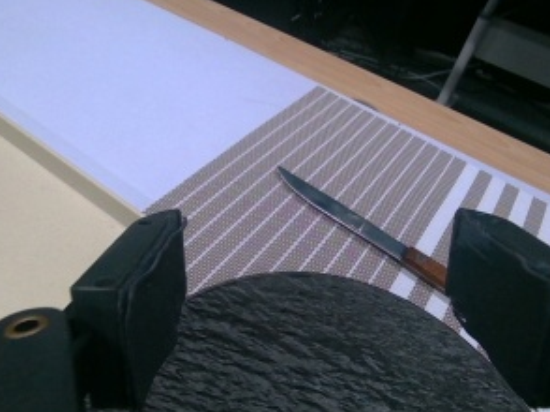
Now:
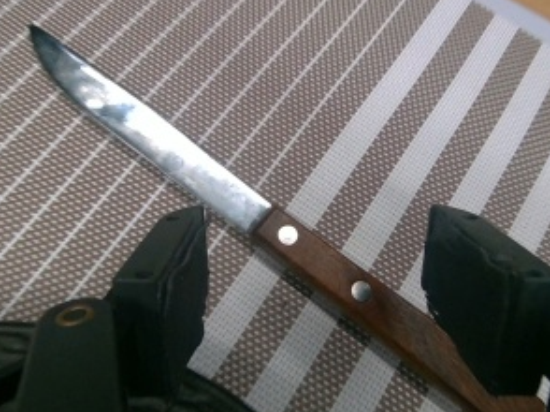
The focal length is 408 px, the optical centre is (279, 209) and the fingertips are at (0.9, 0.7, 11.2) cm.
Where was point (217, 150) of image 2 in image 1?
[375, 223]
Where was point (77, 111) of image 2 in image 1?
[304, 202]
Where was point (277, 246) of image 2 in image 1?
[417, 262]
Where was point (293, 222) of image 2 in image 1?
[421, 253]
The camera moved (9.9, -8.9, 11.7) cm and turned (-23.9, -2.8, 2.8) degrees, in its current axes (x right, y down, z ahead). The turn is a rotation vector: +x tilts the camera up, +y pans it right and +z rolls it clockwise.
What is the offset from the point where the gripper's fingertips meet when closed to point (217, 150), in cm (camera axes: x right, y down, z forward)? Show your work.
Same point in image 1: (375, 223)
Lens distortion: small
Corrected for the turn = (375, 223) rotated by (23.9, 2.8, -2.8) degrees = (401, 38)
Disparity in x = 401 - 217 = 184 px
Pixels from centre = 401 - 279 = 122 px
Depth = (focal length * move right - pixels from centre * move ahead) / disparity = (408 * 9.9 - 122 * 11.7) / 184 = (4039.2 - 1427.4) / 184 = 2611.8 / 184 = 14.2 cm
Right of the camera = (x - centre x) * depth / focal length = (217 - 279) * 14.2 / 408 = -2.2 cm
Down from the camera = (y - centre y) * depth / focal length = (150 - 209) * 14.2 / 408 = -2.1 cm
From the fingertips = (right, down, depth) - fingertips = (-2.2, -2.1, 14.2) - (0.9, 0.7, 11.2) = (-3.1, -2.8, 3.0) cm
Between the fingers? no
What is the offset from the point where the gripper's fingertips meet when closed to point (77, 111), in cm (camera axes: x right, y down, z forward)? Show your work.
Same point in image 1: (304, 202)
Lens distortion: small
Corrected for the turn = (304, 202) rotated by (23.9, 2.8, -2.8) degrees = (323, 17)
Disparity in x = 323 - 77 = 246 px
Pixels from centre = 323 - 279 = 44 px
Depth = (focal length * move right - pixels from centre * move ahead) / disparity = (408 * 9.9 - 44 * 11.7) / 246 = (4039.2 - 514.8) / 246 = 3524.4 / 246 = 14.3 cm
Right of the camera = (x - centre x) * depth / focal length = (77 - 279) * 14.3 / 408 = -7.1 cm
Down from the camera = (y - centre y) * depth / focal length = (111 - 209) * 14.3 / 408 = -3.4 cm
From the fingertips = (right, down, depth) - fingertips = (-7.1, -3.4, 14.3) - (0.9, 0.7, 11.2) = (-8.0, -4.1, 3.1) cm
Between the fingers? no
